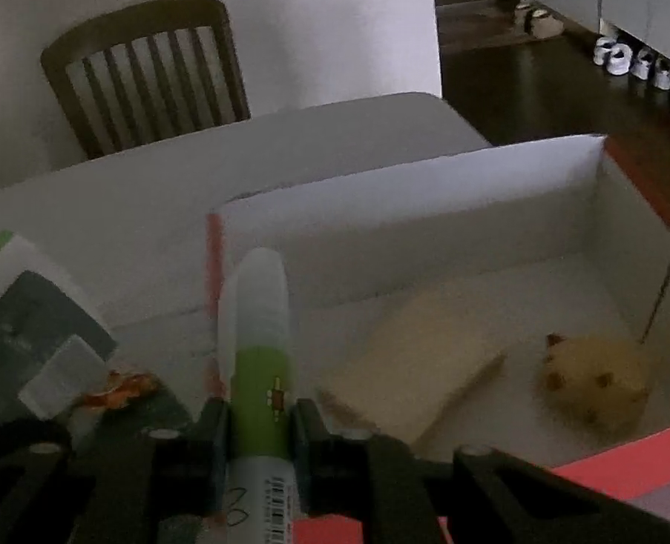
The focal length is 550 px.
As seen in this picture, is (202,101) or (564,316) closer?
(564,316)

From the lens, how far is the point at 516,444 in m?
0.311

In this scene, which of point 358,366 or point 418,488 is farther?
point 358,366

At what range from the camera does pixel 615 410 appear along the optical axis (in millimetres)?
280

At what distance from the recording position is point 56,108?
1189mm

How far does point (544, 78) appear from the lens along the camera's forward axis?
2.180 m

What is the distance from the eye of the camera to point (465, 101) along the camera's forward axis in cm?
211.3

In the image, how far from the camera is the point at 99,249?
50.4 centimetres

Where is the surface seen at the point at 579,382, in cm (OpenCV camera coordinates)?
(14.3, 6.3, 29.4)

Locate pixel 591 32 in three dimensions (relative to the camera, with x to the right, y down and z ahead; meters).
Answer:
(1.281, -1.148, 2.305)

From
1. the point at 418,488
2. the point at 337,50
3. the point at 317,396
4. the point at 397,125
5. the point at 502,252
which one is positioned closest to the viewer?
the point at 418,488

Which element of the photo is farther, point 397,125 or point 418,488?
point 397,125

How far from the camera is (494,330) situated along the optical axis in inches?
14.70

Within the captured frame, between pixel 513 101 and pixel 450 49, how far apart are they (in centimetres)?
55.5

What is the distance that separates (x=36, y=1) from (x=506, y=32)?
88.77 inches

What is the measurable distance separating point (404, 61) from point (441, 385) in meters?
1.198

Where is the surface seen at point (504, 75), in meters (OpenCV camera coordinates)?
(0.760, -0.852, 2.233)

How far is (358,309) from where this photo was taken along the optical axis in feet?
1.326

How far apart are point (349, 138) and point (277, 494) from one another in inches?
19.82

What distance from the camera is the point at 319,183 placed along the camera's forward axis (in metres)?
0.341

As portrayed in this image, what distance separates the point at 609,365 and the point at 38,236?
54.7cm

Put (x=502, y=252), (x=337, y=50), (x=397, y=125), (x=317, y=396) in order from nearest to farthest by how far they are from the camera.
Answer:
1. (x=317, y=396)
2. (x=502, y=252)
3. (x=397, y=125)
4. (x=337, y=50)

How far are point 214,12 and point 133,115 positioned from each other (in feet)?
1.125
